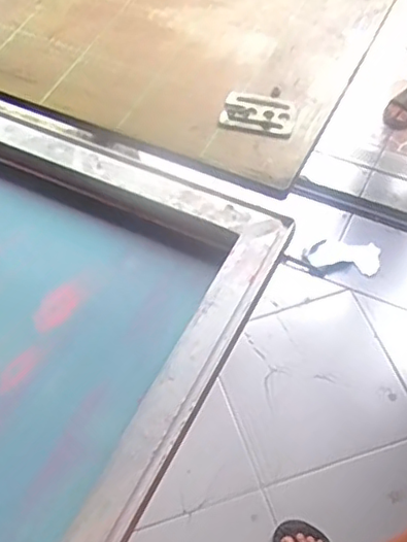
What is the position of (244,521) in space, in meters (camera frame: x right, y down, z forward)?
(0.088, 0.535, 1.342)

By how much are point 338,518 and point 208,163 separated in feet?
3.262

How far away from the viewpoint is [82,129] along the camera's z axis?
2.293 feet

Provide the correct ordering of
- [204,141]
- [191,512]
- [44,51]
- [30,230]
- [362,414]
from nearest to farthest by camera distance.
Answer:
1. [30,230]
2. [204,141]
3. [44,51]
4. [191,512]
5. [362,414]

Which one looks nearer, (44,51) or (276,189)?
(276,189)

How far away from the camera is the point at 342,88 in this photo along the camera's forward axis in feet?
2.344

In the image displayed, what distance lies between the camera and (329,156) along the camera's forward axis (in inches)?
73.87

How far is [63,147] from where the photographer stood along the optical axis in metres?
0.646

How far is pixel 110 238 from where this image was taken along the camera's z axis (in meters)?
0.615

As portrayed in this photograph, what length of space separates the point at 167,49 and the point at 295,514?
1.025 m

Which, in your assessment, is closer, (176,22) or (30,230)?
(30,230)

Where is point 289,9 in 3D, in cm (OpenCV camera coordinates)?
(10.5, -32.2, 80.4)

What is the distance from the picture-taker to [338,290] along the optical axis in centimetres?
167.4

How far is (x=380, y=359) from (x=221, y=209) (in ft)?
3.659

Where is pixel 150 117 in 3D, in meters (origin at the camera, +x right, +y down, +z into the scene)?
(-0.058, -0.168, 0.701)

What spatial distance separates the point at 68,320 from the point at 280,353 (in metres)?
1.063

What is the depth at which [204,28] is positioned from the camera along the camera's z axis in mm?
783

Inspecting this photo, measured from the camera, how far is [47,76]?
744mm

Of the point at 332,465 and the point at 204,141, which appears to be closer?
the point at 204,141

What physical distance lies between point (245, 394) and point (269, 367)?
0.318 feet

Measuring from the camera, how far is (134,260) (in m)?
0.604

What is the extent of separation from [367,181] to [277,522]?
0.996 m

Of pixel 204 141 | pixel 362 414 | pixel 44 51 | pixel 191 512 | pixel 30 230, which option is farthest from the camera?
pixel 362 414
